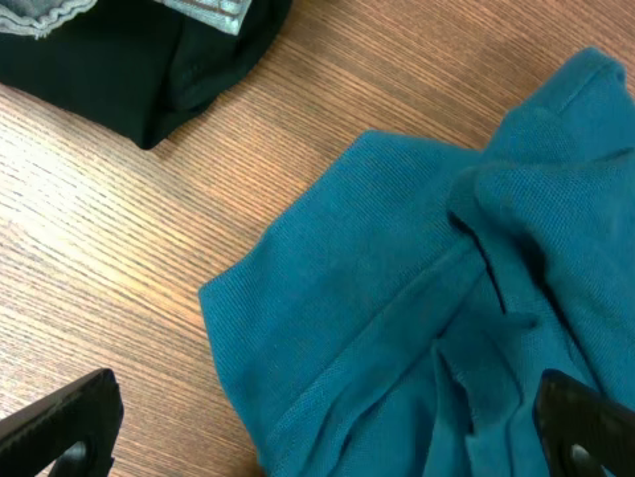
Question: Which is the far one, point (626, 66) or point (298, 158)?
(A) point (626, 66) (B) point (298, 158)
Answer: A

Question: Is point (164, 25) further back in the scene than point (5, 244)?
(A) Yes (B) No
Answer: B

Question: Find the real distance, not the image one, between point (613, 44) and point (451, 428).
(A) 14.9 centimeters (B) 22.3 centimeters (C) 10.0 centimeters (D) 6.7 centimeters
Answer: B

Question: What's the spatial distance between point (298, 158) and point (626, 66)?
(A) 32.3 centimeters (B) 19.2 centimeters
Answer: B

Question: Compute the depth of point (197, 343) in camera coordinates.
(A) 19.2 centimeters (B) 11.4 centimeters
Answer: A

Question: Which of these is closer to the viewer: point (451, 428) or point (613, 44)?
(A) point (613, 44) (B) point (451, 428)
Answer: B

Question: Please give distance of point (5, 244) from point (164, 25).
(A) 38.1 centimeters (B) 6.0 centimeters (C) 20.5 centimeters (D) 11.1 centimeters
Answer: D

